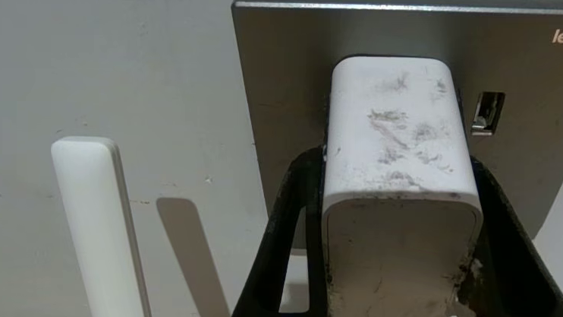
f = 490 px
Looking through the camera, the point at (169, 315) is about 0.23 m away.
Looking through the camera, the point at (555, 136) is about 0.12 m away.
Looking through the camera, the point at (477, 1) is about 0.10 m away.
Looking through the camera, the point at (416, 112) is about 0.10 m away.
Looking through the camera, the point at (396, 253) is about 0.10 m away.
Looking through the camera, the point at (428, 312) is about 0.11 m away.
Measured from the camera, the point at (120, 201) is 0.12 m away.
